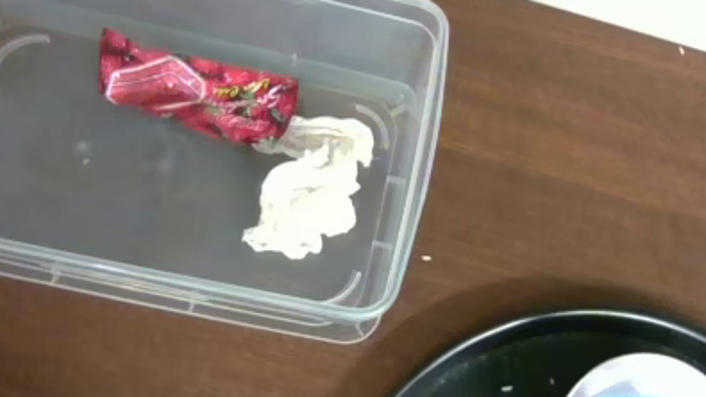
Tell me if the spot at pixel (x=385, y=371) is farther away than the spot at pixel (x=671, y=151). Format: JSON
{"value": false}
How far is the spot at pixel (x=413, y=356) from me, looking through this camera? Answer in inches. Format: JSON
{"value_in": 14.3}
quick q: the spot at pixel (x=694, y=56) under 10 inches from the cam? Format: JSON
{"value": false}
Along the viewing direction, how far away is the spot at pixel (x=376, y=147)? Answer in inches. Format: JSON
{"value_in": 16.3}
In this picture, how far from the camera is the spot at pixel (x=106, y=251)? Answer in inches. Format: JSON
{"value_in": 15.2}
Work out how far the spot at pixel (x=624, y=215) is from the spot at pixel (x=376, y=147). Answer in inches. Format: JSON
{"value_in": 7.3}
